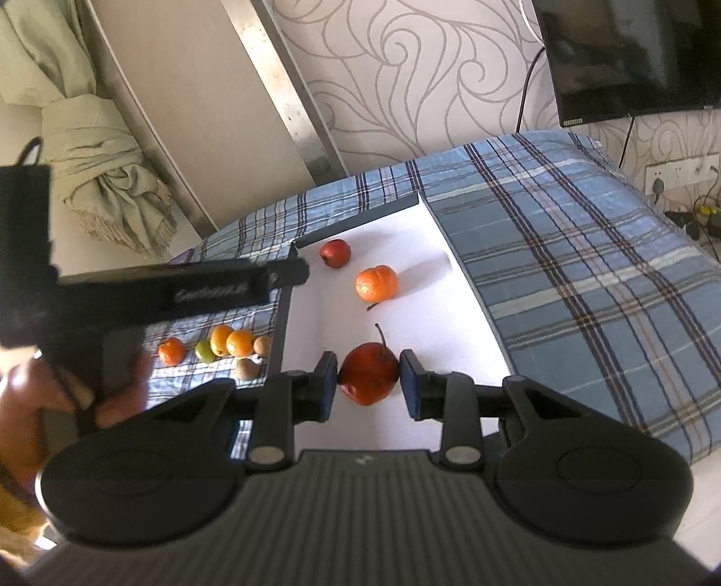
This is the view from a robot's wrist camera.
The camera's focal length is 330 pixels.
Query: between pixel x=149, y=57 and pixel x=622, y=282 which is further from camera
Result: Pixel x=149, y=57.
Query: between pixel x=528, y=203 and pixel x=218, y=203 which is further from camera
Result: Pixel x=218, y=203.
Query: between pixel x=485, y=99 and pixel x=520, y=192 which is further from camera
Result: Pixel x=485, y=99.
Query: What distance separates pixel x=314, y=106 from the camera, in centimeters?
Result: 59.8 centimeters.
